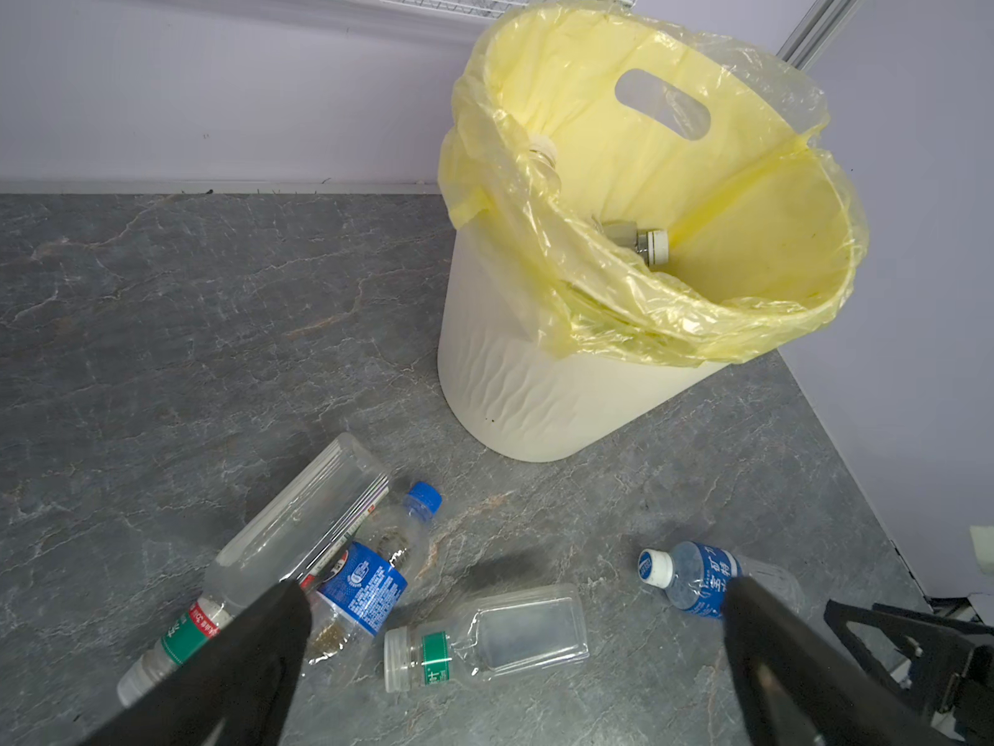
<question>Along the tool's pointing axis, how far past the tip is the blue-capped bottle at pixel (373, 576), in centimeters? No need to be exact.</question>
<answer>16 centimeters</answer>
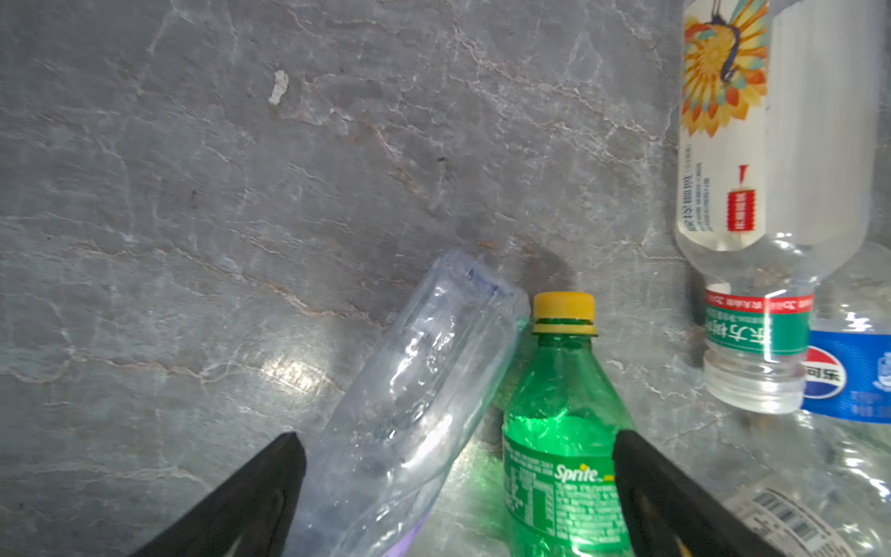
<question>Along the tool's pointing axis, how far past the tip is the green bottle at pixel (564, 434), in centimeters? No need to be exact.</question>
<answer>3 centimeters</answer>
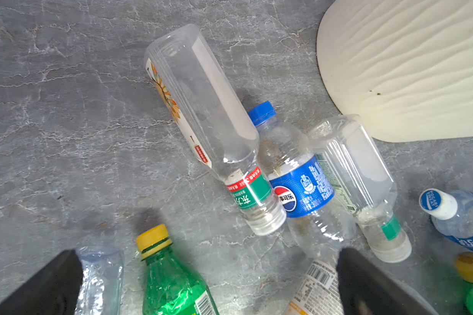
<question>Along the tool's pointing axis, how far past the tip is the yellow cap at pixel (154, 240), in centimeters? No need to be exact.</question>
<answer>11 centimeters</answer>
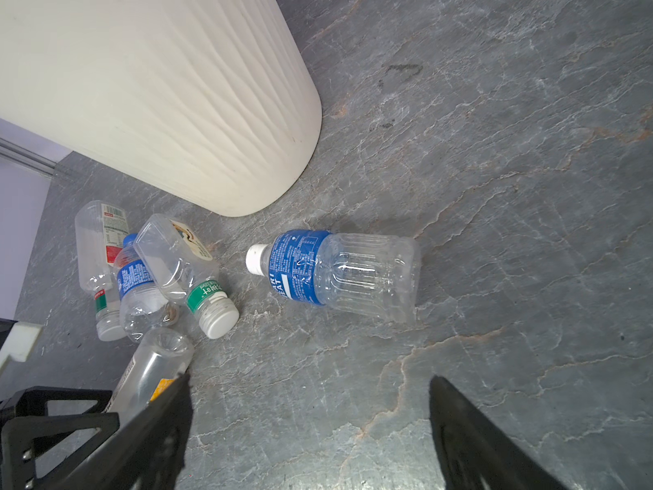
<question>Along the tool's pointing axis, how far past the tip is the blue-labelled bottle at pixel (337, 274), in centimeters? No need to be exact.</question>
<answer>12 centimeters</answer>
